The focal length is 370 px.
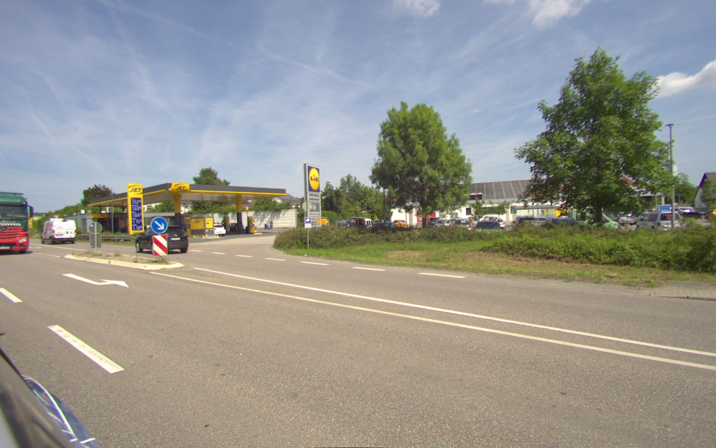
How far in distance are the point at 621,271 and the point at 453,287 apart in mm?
6534

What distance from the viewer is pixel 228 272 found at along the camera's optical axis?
1277cm

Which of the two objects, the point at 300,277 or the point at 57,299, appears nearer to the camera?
the point at 57,299

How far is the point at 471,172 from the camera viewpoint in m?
20.5

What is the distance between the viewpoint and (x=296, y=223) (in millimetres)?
65371

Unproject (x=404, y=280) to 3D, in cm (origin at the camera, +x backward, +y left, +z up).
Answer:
(-994, -139, -150)

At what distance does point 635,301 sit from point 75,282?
13755 mm

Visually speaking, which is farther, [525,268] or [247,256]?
[247,256]

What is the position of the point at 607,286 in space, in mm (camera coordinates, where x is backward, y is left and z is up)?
(-8506, -5823, -1406)

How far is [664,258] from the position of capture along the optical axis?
1184 cm

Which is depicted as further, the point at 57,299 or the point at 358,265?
the point at 358,265

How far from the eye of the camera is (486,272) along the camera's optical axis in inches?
438

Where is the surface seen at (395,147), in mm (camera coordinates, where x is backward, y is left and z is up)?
(-22040, -2564, 4310)

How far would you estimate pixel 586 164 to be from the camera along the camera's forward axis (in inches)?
728

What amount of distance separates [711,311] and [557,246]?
8.89 meters

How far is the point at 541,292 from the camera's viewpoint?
7805 millimetres

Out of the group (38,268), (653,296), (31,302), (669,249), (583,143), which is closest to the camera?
(653,296)

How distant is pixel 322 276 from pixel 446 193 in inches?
444

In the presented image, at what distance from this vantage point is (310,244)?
22.2 meters

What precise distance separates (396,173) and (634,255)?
1092 centimetres

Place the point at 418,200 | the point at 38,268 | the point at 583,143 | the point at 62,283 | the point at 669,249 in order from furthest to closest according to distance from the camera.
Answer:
the point at 418,200 > the point at 583,143 > the point at 38,268 > the point at 669,249 > the point at 62,283

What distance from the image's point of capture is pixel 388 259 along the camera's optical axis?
1698cm

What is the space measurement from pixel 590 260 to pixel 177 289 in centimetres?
1334
